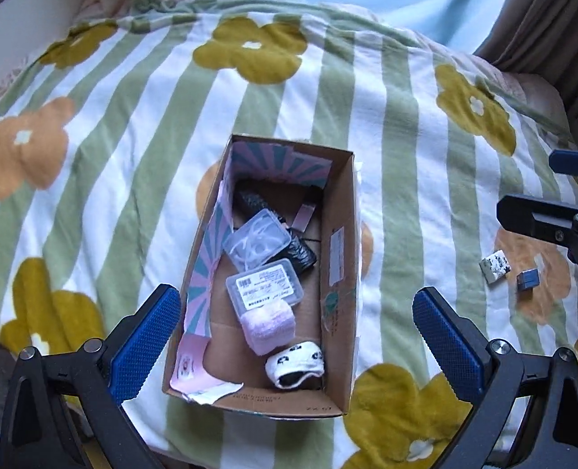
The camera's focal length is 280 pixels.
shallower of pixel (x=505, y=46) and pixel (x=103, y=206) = Pixel (x=103, y=206)
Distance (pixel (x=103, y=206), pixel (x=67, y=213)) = 8 cm
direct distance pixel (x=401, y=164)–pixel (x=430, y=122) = 12 cm
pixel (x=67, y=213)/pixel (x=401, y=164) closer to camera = Pixel (x=67, y=213)
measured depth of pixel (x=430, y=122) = 46 cm
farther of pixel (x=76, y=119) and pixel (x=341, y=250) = Pixel (x=76, y=119)
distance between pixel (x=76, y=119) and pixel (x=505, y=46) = 122 cm
